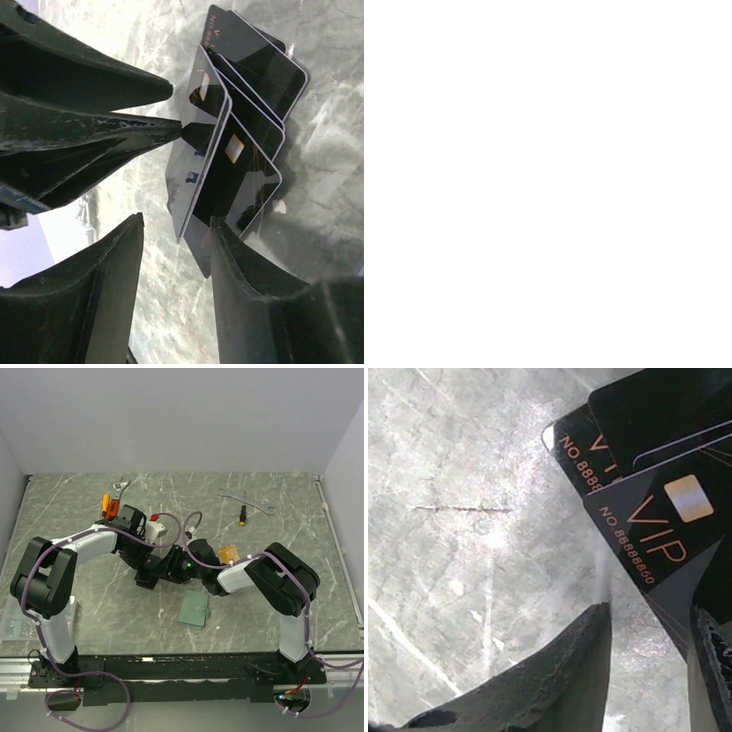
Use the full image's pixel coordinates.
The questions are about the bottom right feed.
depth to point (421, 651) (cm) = 17.1
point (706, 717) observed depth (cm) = 7.9
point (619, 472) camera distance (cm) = 13.7
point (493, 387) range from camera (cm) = 13.5
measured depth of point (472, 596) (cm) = 16.0
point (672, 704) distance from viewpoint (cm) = 16.6
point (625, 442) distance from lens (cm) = 13.4
